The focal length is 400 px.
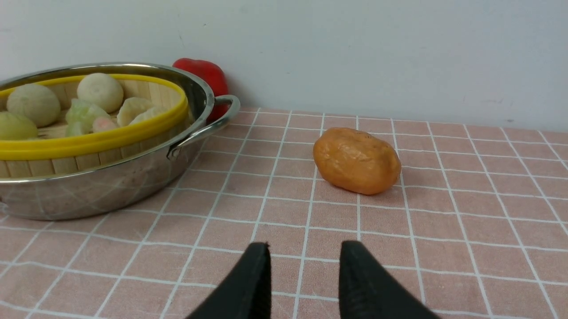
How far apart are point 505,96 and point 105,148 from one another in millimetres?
490

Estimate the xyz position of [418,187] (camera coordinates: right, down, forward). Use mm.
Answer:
(135, 22, 434)

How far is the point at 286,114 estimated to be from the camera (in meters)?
0.596

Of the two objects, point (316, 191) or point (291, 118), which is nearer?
point (316, 191)

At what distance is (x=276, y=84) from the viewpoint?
589mm

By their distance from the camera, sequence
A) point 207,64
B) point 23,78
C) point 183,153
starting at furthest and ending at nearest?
point 207,64 > point 23,78 > point 183,153

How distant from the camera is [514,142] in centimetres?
51.1

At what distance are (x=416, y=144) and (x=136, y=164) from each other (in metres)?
0.333

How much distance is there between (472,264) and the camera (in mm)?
338

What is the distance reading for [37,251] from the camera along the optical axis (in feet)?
1.169

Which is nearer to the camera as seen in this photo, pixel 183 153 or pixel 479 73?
pixel 183 153

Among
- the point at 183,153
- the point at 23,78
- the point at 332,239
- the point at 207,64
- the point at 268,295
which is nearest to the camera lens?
the point at 268,295

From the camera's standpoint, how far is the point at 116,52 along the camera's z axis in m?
0.604

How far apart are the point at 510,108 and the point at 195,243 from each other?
1.470 ft

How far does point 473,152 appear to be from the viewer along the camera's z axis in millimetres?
495

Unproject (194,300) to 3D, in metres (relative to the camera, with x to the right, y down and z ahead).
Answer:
(-0.075, 0.103, 0.310)

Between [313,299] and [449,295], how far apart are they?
105 millimetres

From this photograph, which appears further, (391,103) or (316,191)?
(391,103)

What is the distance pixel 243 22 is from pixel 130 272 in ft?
1.177

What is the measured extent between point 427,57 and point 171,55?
1.184 feet

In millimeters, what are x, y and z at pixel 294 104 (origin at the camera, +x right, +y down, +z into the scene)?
(3, -93, 602)

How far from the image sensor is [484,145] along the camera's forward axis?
507 mm

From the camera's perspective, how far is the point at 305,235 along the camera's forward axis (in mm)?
371
